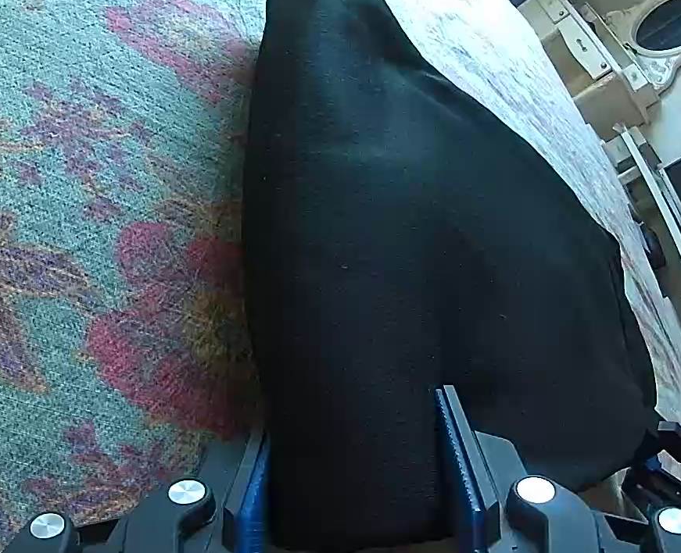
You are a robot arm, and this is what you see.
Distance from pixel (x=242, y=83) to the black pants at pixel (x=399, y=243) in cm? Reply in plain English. Somewhere around 11 cm.
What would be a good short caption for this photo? Gripper holding dark folded fabric
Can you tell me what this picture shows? A gripper with blue-lined jaws is around a piece of black fabric lying over a colorful floral-patterned surface, with pale furniture in the background.
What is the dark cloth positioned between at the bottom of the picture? The dark cloth is between the two jaws of the gripper.
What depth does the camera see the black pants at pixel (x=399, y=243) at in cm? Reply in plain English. Roughly 14 cm.
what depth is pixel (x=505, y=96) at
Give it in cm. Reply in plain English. Pixel (x=505, y=96) sits about 56 cm away.
